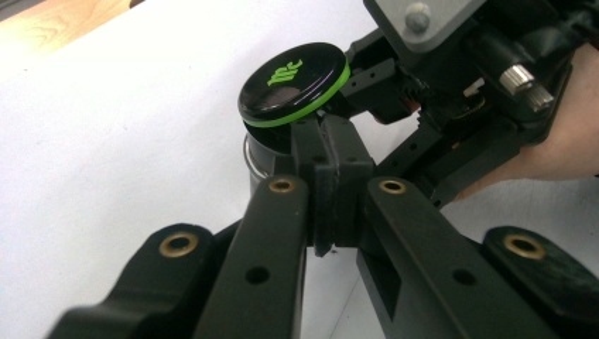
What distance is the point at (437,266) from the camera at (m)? About 0.055m
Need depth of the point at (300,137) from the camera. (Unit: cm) About 9.8cm
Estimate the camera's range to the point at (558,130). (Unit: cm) About 12.4cm
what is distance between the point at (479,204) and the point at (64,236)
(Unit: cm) About 27.6cm
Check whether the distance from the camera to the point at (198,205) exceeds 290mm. Nope
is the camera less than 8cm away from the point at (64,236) Nope
